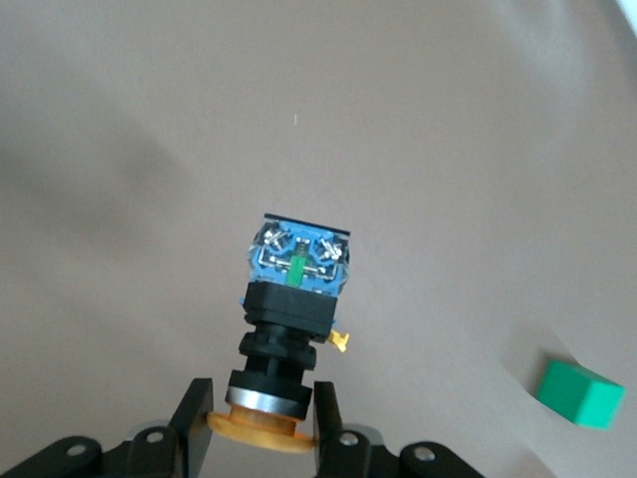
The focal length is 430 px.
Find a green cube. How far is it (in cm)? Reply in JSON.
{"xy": [587, 398], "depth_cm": 42.1}
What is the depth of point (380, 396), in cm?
41.0
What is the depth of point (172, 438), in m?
0.116
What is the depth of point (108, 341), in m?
0.323
